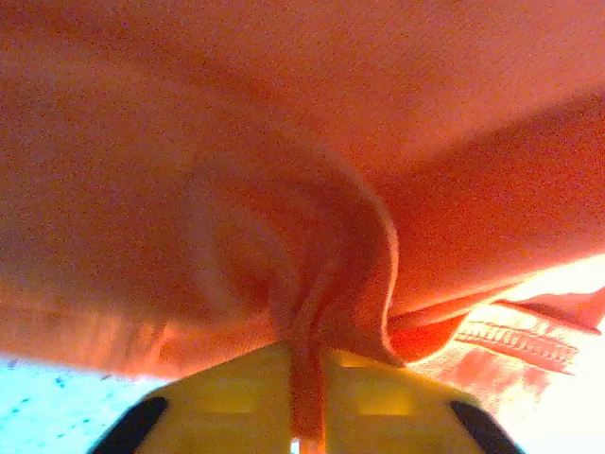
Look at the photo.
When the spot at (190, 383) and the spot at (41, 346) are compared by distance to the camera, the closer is the spot at (190, 383).
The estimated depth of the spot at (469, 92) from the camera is nine centimetres.
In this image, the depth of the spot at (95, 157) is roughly eight centimetres.
